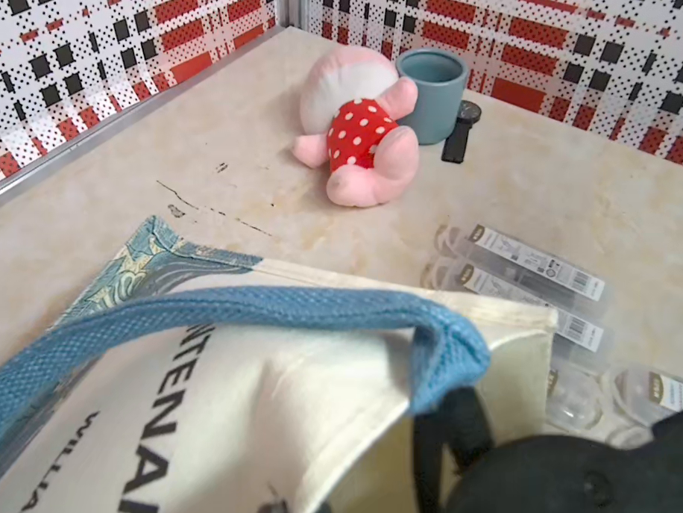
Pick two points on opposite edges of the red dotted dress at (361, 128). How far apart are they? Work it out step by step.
Actual size ≈ 6.7 cm
Opposite edges: (339, 166), (376, 103)
Size in the image = √((376 − 339)² + (166 − 103)²) = 73 px
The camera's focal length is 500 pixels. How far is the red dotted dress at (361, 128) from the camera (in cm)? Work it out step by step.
Depth = focal length × actual size / size in the image = 500 × 6.7 / 73 = 45.9 cm
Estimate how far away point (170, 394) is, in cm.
13.5
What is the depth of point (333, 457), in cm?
9.8
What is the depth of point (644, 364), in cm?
38.6
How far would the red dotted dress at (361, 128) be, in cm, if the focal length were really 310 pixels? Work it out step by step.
Depth = focal length × actual size / size in the image = 310 × 6.7 / 73 = 28.5 cm
